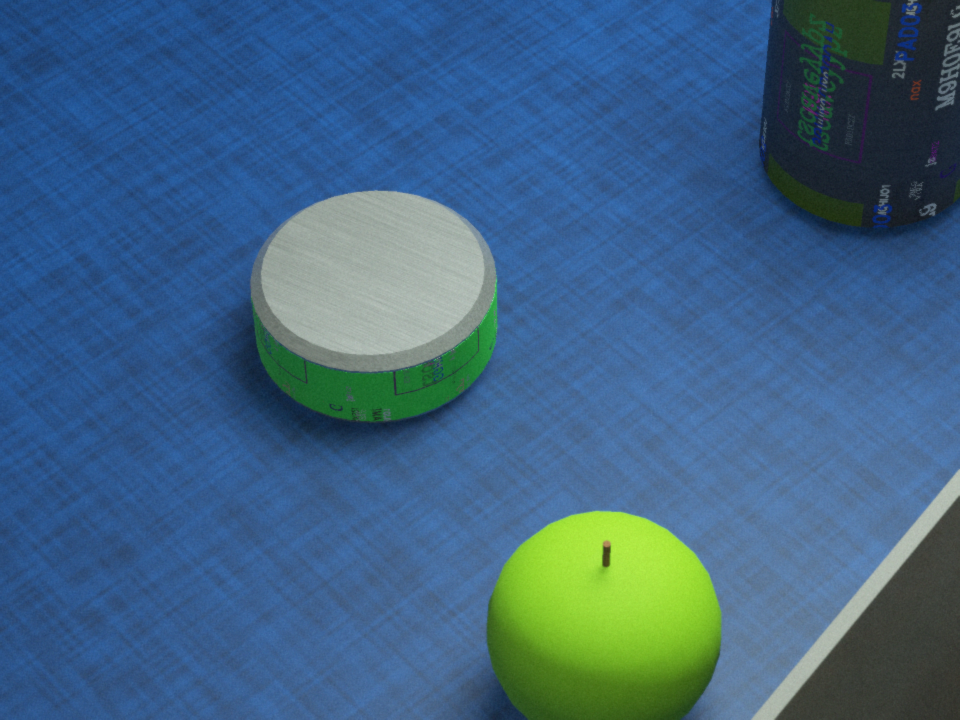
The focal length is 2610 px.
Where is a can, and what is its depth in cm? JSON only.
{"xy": [375, 306], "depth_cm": 88.8}
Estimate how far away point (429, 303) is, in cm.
88.9
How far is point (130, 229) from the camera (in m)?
0.962
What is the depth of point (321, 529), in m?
0.870
